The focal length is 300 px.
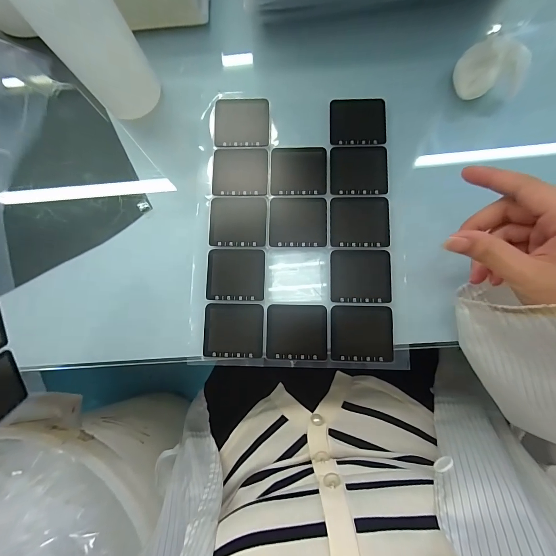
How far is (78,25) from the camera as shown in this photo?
240 mm

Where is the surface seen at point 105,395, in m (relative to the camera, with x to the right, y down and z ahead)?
(-0.586, 0.400, 1.032)

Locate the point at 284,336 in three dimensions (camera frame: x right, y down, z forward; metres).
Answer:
(0.006, 0.055, 0.282)

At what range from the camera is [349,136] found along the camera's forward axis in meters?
0.31

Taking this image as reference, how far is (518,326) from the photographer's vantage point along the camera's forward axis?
0.21 meters

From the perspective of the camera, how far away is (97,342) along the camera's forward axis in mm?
369

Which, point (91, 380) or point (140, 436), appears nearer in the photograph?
point (140, 436)

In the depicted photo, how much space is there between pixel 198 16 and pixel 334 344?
368 mm

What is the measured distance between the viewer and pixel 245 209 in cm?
30.3

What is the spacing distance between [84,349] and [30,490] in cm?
39.4

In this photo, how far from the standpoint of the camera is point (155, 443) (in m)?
0.63

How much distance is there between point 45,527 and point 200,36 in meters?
0.80

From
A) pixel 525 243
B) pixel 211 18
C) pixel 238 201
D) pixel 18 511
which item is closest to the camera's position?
pixel 525 243

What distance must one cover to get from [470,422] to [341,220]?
25.5 cm

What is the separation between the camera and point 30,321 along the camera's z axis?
1.010 feet

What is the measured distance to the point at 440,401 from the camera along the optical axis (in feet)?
1.18

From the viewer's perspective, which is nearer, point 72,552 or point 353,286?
point 353,286

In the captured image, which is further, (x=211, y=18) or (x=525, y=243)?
(x=211, y=18)

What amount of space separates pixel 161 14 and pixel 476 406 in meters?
0.54

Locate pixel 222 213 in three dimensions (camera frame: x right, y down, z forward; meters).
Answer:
(-0.056, -0.064, 0.303)

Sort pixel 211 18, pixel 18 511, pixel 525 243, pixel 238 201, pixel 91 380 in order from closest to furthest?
pixel 525 243, pixel 238 201, pixel 211 18, pixel 18 511, pixel 91 380

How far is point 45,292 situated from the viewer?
0.32m

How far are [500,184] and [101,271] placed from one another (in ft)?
1.35
